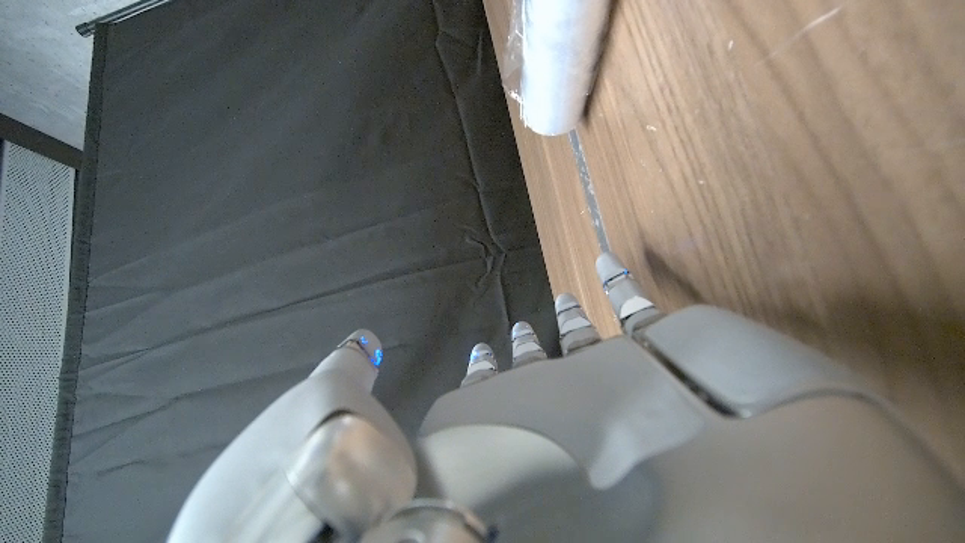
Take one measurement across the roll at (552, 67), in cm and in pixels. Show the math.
Actual size ≈ 4.4 cm
Opposite edges: (520, 67), (596, 67)
Size in pixels = 596 − 520 = 76 px
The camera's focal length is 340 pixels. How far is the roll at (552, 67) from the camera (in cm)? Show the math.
Depth = focal length × actual size ÷ size in pixels = 340 × 4.4 ÷ 76 = 19.7 cm
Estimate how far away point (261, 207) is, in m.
0.609
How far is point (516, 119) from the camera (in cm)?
53.4
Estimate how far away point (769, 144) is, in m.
0.102
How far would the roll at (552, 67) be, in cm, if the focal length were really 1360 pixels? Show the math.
Depth = focal length × actual size ÷ size in pixels = 1360 × 4.4 ÷ 76 = 78.7 cm
